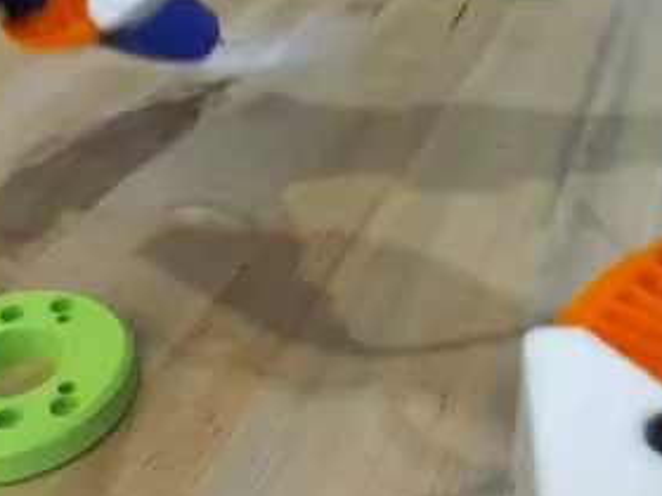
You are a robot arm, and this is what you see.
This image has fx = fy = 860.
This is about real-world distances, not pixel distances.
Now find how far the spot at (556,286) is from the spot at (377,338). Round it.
9 centimeters

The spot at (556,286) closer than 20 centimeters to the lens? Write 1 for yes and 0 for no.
0

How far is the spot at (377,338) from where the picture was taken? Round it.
39 centimeters

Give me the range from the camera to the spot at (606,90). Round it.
56 centimeters

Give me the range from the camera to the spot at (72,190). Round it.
49 centimeters

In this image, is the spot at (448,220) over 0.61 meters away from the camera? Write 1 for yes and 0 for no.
0

